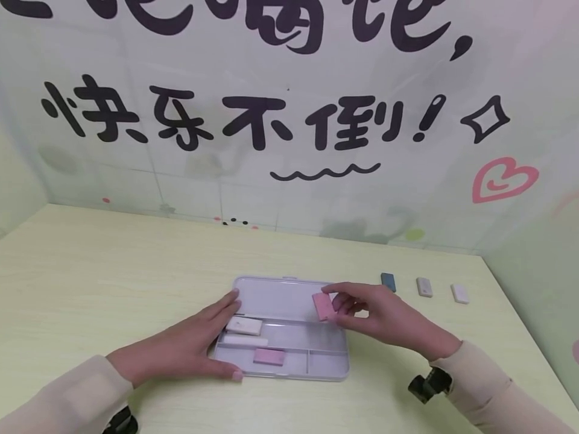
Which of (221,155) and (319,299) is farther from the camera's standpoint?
(221,155)

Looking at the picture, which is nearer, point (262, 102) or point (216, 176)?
point (262, 102)

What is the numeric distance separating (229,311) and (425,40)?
0.50 meters

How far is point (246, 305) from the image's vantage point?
476 mm

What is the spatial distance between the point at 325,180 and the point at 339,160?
0.06 meters

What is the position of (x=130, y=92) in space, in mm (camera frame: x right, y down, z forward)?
(-233, -204, 433)

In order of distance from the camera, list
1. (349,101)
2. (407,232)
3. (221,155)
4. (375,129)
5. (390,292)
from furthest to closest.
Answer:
(407,232) > (221,155) > (375,129) > (349,101) > (390,292)

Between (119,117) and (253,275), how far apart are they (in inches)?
14.24

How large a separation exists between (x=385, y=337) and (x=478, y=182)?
36.9 cm

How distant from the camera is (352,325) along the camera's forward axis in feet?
1.22

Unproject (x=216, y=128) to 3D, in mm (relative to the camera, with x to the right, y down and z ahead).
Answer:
(-115, -157, 458)

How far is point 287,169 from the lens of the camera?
505 millimetres

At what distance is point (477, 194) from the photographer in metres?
0.52

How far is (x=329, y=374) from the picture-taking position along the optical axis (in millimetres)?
403

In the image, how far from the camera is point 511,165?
471 millimetres

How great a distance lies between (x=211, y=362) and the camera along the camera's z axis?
0.37 meters

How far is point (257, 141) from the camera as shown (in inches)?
18.50

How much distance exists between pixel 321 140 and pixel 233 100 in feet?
0.48

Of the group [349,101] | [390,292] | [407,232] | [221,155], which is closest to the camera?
[390,292]

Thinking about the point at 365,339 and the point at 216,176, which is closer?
the point at 365,339

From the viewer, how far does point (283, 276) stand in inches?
20.95

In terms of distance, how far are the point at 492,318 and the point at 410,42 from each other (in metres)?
0.54

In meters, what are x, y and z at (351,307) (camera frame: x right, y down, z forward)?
(0.092, 0.149, 0.410)
